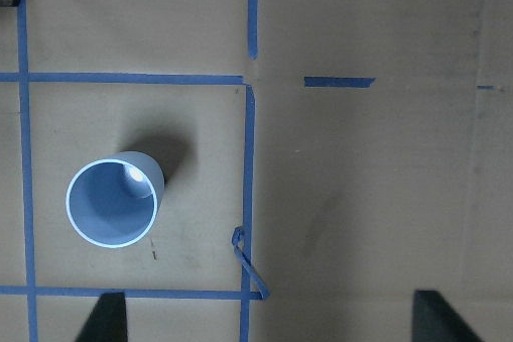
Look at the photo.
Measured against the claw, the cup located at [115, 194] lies left.
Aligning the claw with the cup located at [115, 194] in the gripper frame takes 141 mm to the left and 49 mm down.
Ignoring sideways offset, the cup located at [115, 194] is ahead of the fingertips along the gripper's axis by 335 mm.
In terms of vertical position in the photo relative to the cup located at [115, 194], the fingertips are further down.
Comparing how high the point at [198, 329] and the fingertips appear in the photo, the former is lower.
